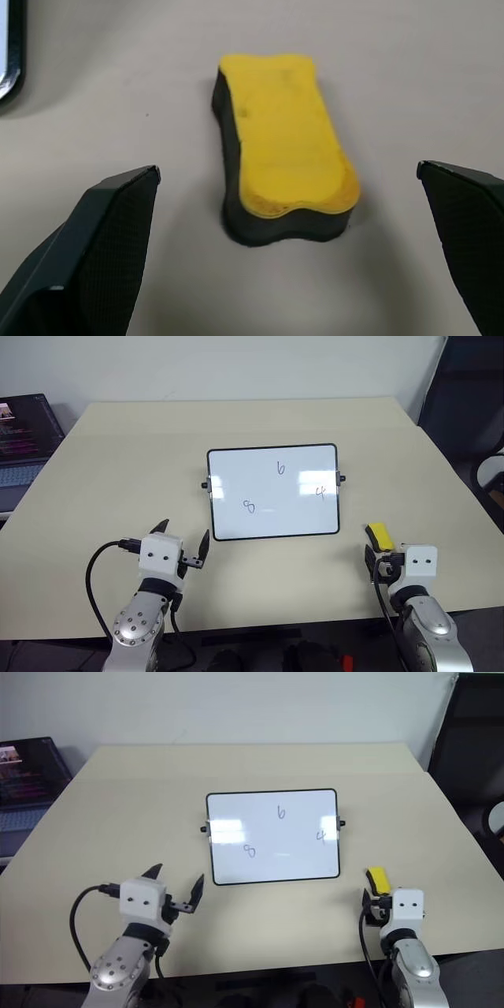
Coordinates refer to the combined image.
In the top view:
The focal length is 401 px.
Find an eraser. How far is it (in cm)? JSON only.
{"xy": [282, 139], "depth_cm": 11.7}
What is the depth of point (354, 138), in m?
0.15
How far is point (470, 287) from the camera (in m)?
0.08
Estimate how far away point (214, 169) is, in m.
0.13
